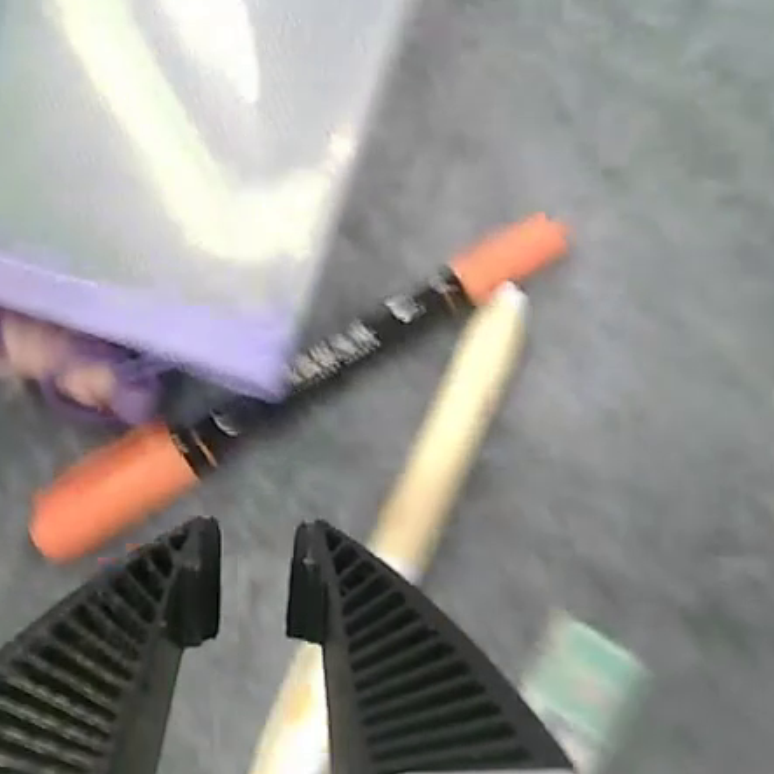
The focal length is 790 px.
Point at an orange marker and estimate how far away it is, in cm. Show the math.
Position in the image: (128, 479)
Edges: (32, 537), (559, 223)
Apparent size = √((559 − 32)² + (537 − 223)²) = 613 px
Real size ≈ 14.1 cm
Depth = focal length × real size ÷ apparent size = 790 × 14.1 ÷ 613 = 18.2 cm
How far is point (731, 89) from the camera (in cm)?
19.0
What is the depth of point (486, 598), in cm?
18.1
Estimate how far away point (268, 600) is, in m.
0.185
